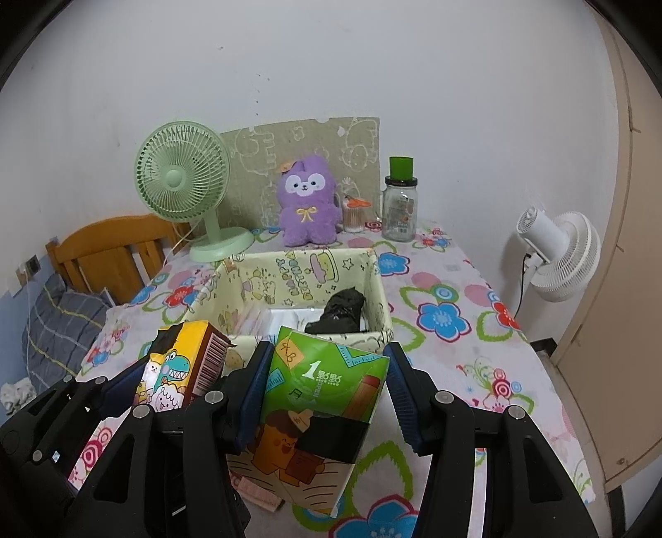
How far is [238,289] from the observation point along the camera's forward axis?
1.092 feet

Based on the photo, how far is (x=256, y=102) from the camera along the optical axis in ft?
1.65

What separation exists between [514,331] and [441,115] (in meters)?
0.55

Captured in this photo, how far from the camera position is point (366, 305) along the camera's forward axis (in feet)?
0.95

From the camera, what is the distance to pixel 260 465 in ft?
0.28

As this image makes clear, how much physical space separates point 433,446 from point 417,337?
0.869ft

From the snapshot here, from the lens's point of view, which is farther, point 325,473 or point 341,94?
point 341,94

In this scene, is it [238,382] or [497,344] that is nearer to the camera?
[238,382]

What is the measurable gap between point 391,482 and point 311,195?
0.53m

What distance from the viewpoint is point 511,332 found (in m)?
0.29

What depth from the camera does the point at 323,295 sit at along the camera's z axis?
34.1 cm

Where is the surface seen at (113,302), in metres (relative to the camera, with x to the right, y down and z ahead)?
(-0.883, 0.077, 0.768)

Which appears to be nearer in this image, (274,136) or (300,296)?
(300,296)

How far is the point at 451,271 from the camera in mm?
438

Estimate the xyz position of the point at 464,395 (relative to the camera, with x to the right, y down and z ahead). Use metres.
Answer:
(0.149, 0.122, 0.232)

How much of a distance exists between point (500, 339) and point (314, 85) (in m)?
0.65

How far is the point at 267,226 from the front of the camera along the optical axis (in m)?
0.69

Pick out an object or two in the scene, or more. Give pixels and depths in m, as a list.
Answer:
- green tissue pack (322, 398): 0.094 m
